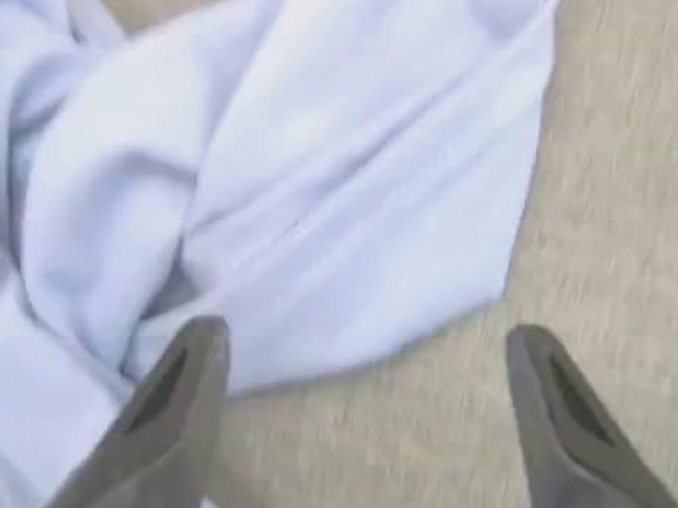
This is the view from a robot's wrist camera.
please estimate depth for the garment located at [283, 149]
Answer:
about 7.3 in
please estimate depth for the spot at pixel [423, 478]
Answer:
about 6.4 in
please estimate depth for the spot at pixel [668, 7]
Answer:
about 6.9 in
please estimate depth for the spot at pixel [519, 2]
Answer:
about 7.2 in
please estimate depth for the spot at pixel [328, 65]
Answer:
about 7.3 in
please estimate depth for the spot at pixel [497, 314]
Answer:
about 6.6 in
